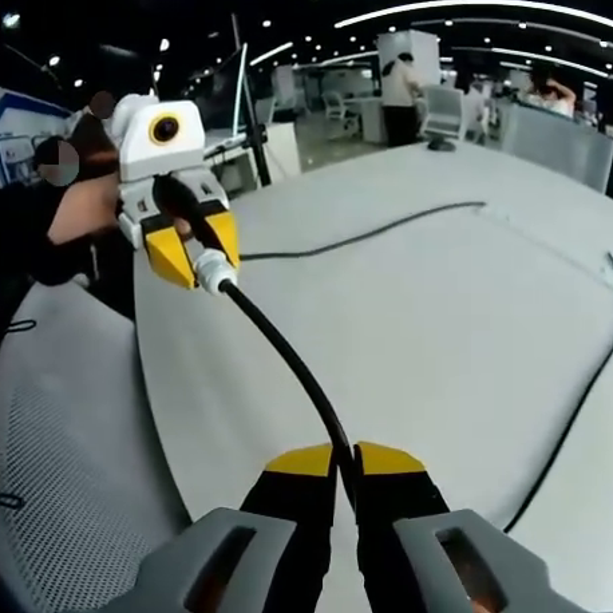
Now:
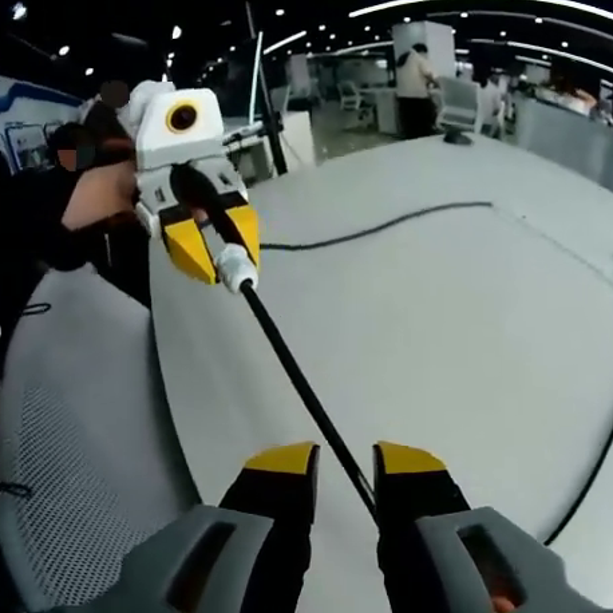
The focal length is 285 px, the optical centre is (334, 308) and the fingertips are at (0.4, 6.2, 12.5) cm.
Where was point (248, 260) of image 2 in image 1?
[226, 262]
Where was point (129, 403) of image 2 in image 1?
[113, 415]
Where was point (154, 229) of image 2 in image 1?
[136, 239]
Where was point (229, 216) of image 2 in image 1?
[208, 222]
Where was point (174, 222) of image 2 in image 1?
[155, 230]
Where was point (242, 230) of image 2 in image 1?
[221, 236]
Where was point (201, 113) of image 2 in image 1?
[183, 124]
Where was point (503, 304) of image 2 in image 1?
[491, 305]
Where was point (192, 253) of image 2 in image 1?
[171, 258]
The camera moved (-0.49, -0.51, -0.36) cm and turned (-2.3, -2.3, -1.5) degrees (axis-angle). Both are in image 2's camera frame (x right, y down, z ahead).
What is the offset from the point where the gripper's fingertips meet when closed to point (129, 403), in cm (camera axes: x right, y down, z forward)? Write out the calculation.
In image 1: (113, 415)
Lens distortion: too large to triangulate
Depth by eye ≈ 23.2 cm
Right of the camera ≈ -21.8 cm
Down from the camera ≈ 10.1 cm
From the fingertips = (right, down, depth) - fingertips = (-21.8, 10.1, 23.2) - (0.4, 6.2, 12.5) = (-22.2, 3.9, 10.7) cm
Would closing now pinch that exact spot? no
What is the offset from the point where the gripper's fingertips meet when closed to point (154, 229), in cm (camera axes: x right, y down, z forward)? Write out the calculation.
In image 1: (136, 239)
Lens distortion: too large to triangulate
Depth by eye ≈ 15.7 cm
Right of the camera ≈ -12.0 cm
Down from the camera ≈ -5.3 cm
From the fingertips = (right, down, depth) - fingertips = (-12.0, -5.3, 15.7) - (0.4, 6.2, 12.5) = (-12.4, -11.5, 3.2) cm
Would closing now pinch that exact spot? no
